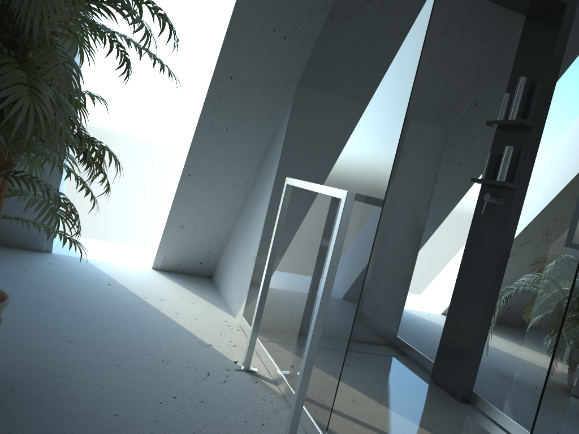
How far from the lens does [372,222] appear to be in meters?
1.63

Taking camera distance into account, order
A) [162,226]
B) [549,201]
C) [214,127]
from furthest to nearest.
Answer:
[162,226], [214,127], [549,201]

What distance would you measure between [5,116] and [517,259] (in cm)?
213

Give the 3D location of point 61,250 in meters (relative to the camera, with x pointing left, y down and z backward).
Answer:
(1.58, 0.23, -3.48)

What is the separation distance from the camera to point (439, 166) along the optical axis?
3047 millimetres

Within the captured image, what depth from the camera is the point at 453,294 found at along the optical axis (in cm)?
262

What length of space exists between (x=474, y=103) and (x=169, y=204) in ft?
6.50

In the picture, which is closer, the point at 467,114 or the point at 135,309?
the point at 135,309

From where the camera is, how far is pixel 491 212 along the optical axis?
2.48 meters

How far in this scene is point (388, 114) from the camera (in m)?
1.67

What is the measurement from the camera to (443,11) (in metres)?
2.51

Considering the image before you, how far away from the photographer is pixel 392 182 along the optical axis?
117 inches

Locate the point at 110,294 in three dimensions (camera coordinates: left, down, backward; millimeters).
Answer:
(1001, 432, -2806)

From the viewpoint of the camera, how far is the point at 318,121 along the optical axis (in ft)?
7.49

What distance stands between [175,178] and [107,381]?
1716 millimetres

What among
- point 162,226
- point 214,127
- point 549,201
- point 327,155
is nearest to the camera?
point 327,155

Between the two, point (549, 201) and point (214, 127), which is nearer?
point (549, 201)

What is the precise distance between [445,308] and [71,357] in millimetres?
1881

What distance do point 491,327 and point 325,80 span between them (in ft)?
4.64

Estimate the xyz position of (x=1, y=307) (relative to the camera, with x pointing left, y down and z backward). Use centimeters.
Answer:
(91, 28, -158)

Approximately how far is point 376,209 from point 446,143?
5.31 feet

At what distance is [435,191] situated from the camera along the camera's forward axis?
3042mm

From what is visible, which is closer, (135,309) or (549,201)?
(549,201)
